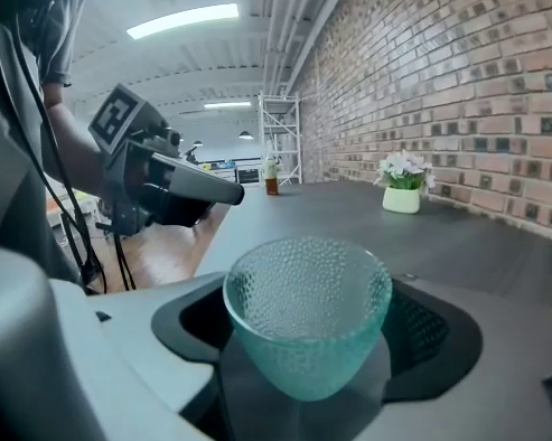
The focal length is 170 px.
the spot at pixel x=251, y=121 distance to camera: 424 cm
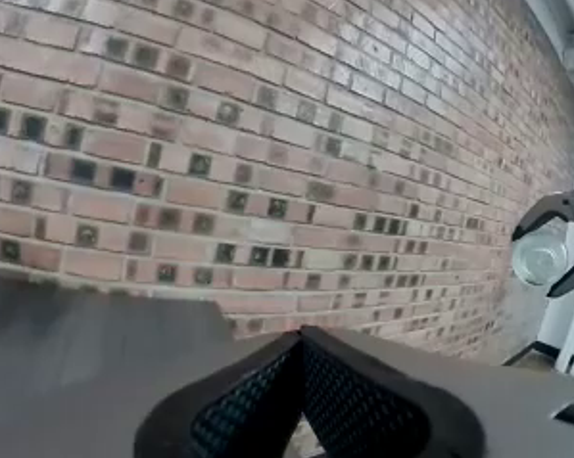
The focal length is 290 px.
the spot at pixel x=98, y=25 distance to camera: 40 cm
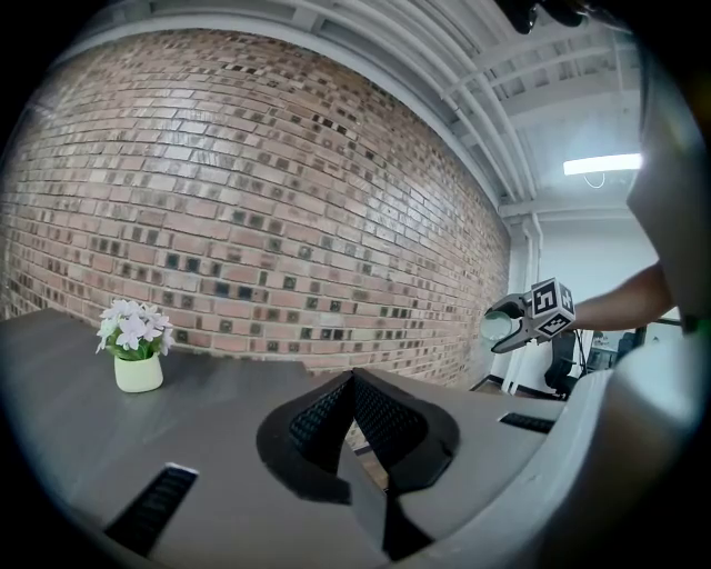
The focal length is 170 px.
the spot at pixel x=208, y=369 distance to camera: 36 cm
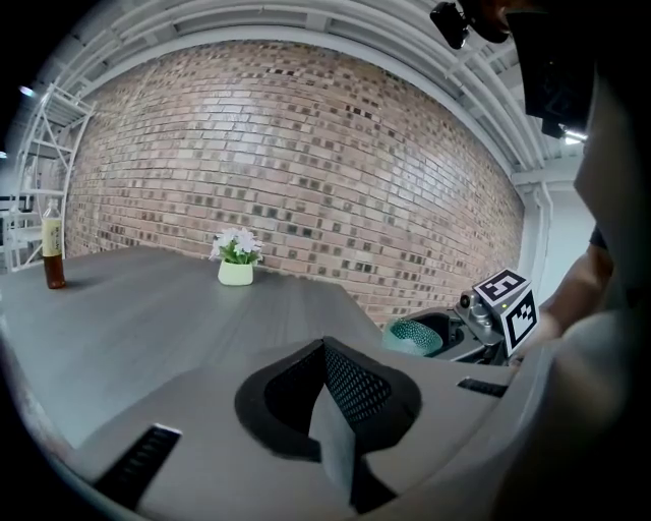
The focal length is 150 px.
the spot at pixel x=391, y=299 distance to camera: 91 cm
